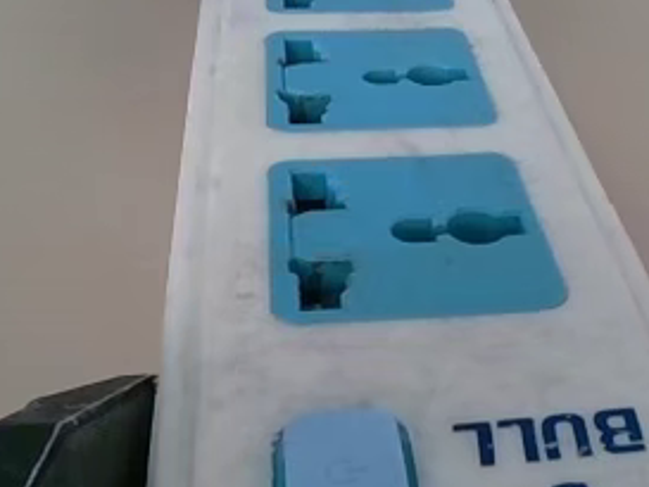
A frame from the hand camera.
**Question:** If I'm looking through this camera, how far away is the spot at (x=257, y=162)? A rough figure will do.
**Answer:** 12 centimeters.

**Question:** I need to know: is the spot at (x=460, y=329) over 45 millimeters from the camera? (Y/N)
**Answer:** Y.

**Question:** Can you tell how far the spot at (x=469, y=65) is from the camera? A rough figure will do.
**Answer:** 14 centimeters.

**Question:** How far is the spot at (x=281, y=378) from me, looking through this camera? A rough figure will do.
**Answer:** 9 centimeters.

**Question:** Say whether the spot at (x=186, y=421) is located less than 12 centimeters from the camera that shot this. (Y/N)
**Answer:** Y.

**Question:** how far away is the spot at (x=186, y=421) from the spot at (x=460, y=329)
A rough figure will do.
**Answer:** 3 centimeters.

